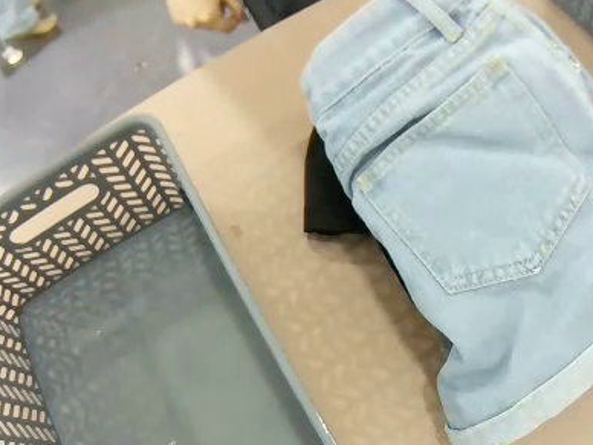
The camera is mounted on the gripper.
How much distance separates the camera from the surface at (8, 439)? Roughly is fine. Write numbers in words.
Thirty-five centimetres.
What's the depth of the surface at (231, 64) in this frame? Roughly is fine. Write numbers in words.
Fifty-six centimetres.
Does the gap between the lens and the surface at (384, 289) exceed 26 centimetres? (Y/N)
Y.
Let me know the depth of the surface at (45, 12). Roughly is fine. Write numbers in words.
One hundred ninety-eight centimetres.
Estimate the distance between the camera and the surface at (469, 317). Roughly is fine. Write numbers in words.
Thirty-three centimetres.
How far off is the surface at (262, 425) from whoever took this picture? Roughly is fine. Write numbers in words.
Forty centimetres.
